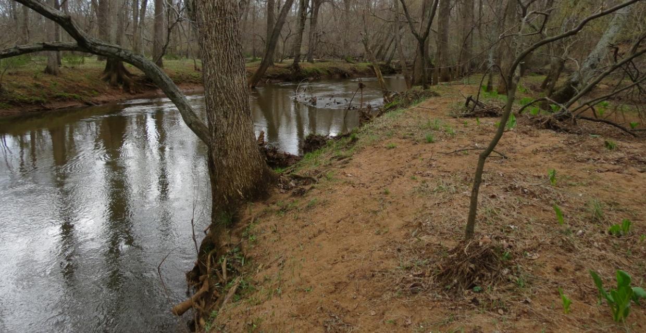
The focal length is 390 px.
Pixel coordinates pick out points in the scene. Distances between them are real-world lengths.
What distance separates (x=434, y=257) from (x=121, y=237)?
444 centimetres

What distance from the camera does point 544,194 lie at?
4004 millimetres

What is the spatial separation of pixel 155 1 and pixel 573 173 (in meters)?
21.2

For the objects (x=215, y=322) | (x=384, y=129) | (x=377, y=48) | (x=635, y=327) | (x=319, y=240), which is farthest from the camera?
(x=377, y=48)

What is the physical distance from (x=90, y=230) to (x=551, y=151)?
6.73 meters

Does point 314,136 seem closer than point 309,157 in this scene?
No

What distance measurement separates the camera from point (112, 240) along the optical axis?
5.42 meters

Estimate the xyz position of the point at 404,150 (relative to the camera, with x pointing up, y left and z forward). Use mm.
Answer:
(261, -1338, 6316)

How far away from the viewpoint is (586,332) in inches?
87.6

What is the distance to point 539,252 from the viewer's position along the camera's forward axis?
10.0 ft

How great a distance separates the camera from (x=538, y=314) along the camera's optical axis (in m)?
2.45

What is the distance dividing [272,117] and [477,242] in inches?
463

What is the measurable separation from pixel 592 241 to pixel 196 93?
19.1 meters

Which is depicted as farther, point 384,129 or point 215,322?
point 384,129

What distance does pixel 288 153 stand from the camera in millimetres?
8758

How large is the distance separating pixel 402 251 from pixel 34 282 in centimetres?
426

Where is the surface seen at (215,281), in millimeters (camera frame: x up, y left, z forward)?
(-1219, 1131, 4066)

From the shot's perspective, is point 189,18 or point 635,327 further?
point 189,18

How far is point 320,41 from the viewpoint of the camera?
65.8 ft

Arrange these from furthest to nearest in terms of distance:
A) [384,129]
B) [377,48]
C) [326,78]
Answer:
[377,48], [326,78], [384,129]

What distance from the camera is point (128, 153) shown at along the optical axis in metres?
9.48

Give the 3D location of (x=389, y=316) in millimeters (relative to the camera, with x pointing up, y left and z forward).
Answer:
(-1083, -483, 2775)

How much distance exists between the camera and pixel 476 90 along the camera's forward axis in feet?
39.8
